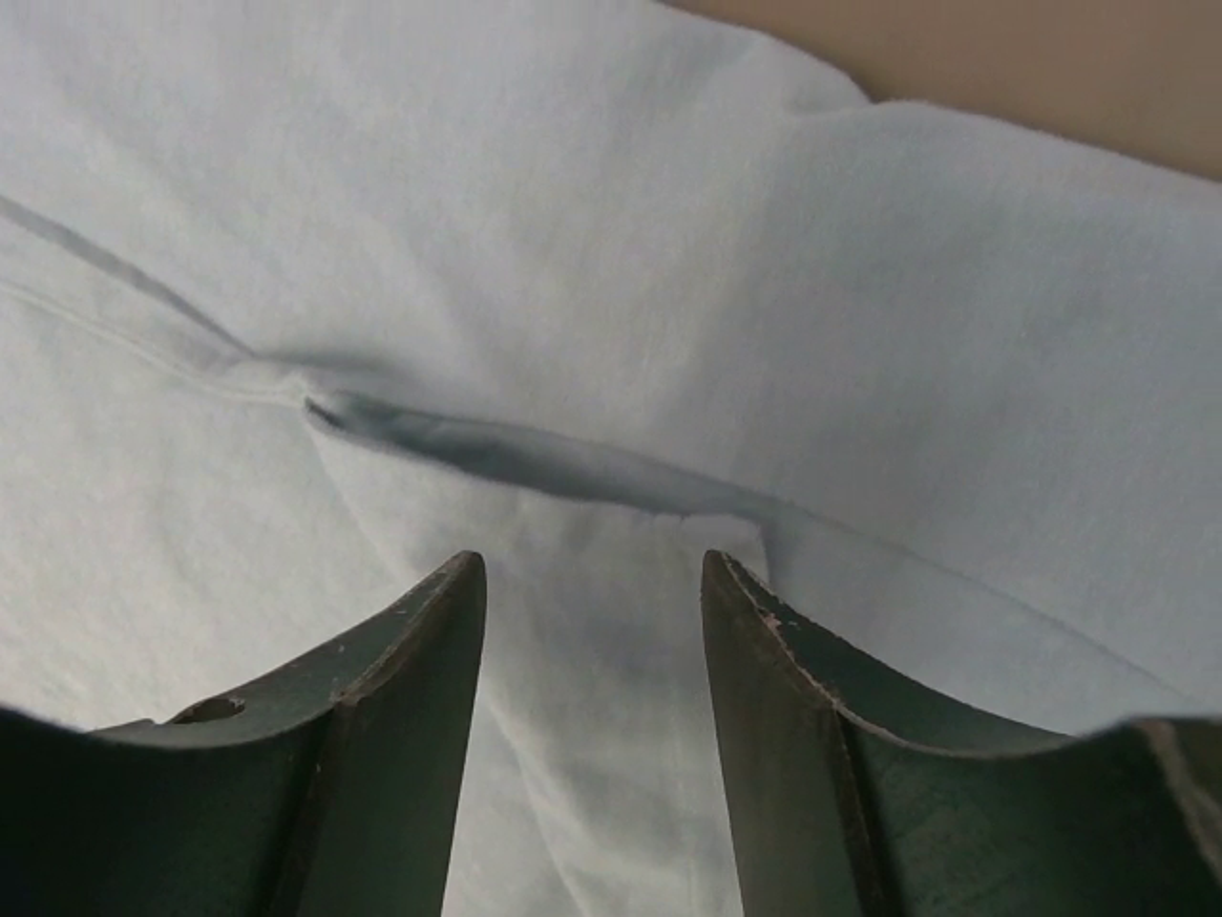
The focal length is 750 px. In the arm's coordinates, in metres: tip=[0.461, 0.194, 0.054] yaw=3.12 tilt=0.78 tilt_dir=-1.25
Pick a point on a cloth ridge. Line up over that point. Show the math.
Cloth ridge: at (592, 535)
Where the gripper would land: (628, 536)
Gap right in the image ≈ -0.008 m
Gap up in the image ≈ 0.000 m
Image right, in the arm's axes = (cos(yaw), sin(yaw)) = (cos(3.12), sin(3.12)) = (-1.000, 0.022)
Image up, in the arm's axes = (-sin(yaw), cos(yaw)) = (-0.022, -1.000)
Move = gap right * image right + gap up * image up = -0.008 * (-1.000, 0.022) + 0.000 * (-0.022, -1.000) = (0.008, 0.000) m
New position = tip + move = (0.461, 0.194) + (0.008, 0.000) = (0.469, 0.194) m
Length of the move = sqrt(0.008^2 + 0.000^2) = 0.008 m
Lined up before the move (within 0.02 m)? 0.008 < 0.02, so yes
